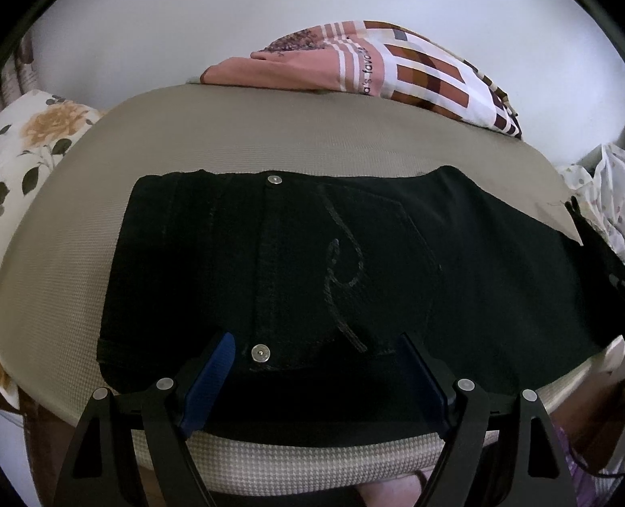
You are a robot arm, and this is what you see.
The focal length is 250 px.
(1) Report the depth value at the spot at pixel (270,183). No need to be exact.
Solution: approximately 17 cm
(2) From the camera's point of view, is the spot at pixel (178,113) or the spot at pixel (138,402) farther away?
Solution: the spot at pixel (178,113)
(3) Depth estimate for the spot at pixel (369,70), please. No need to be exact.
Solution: approximately 33 cm
